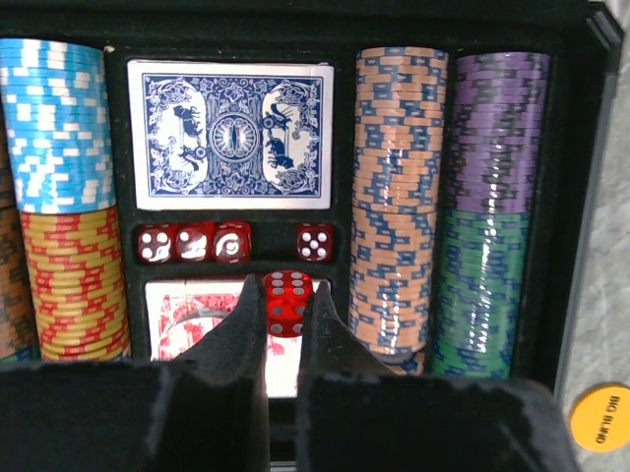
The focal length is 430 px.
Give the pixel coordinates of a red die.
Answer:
(288, 306)

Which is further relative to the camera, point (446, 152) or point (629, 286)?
point (629, 286)

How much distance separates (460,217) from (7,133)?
0.649 ft

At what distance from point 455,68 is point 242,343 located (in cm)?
15.8

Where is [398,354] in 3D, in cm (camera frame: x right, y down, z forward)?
(4.0, 5.6, 20.2)

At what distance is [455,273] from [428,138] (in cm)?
6.6

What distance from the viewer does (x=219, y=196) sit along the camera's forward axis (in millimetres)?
198

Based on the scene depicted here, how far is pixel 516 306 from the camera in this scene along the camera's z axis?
0.203 meters

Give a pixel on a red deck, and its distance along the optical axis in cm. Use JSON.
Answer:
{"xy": [194, 314], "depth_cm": 20.8}

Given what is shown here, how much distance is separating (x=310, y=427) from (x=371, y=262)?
164mm

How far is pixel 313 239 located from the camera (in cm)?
20.7

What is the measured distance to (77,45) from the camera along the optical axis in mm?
167

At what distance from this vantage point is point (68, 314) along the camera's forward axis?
18.7cm

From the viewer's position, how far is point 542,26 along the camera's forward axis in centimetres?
17.1

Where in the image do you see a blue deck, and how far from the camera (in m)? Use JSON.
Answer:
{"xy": [230, 135], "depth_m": 0.192}

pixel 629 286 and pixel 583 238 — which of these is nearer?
pixel 583 238

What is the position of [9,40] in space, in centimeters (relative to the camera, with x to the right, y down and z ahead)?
(-11.6, -7.4, 16.0)

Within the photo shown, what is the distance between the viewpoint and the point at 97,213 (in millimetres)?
185

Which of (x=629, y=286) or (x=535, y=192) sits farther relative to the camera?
(x=629, y=286)

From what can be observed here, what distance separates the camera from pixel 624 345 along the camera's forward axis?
0.854 ft
